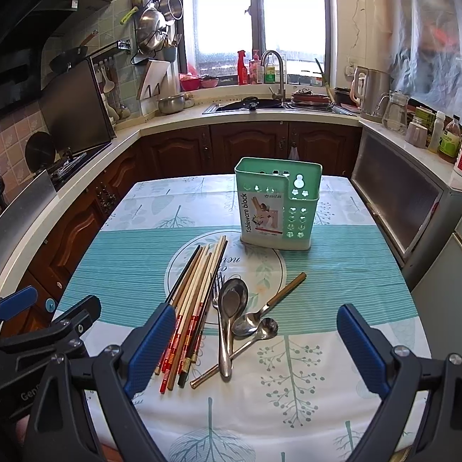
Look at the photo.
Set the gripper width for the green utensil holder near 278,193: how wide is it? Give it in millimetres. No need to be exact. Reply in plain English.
I'd put it at 121mm.
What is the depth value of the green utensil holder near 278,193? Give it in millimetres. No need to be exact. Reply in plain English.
About 311mm from the camera.
